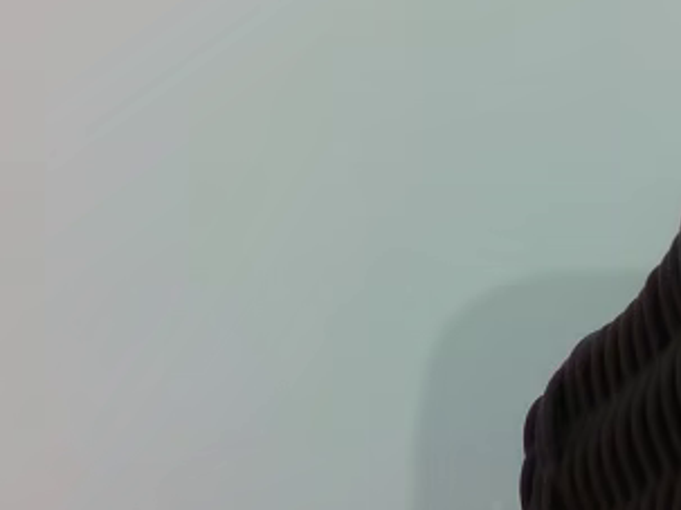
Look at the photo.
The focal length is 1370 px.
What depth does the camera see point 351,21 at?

41.9 cm

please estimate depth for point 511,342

38.0 cm

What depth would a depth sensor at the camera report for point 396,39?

41.8 cm

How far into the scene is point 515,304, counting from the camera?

38.5 cm

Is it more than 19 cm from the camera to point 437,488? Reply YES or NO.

YES

